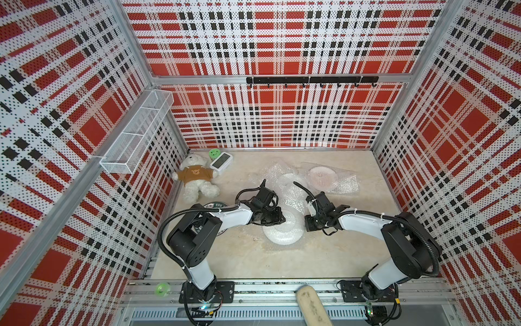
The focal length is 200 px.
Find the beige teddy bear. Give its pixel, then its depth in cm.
(197, 177), 103.0 cm
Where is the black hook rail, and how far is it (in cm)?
(303, 81), 89.4 cm
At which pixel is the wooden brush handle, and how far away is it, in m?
(314, 312), 0.672 m
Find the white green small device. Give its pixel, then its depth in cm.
(219, 164), 110.0 cm
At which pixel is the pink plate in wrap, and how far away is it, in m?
(323, 178), 1.085 m
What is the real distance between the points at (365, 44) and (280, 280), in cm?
101.4
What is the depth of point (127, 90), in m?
0.784
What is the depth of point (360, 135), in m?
1.211
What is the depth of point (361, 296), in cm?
73.3
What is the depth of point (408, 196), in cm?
98.1
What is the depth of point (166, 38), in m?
0.797
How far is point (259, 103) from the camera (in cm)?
104.3
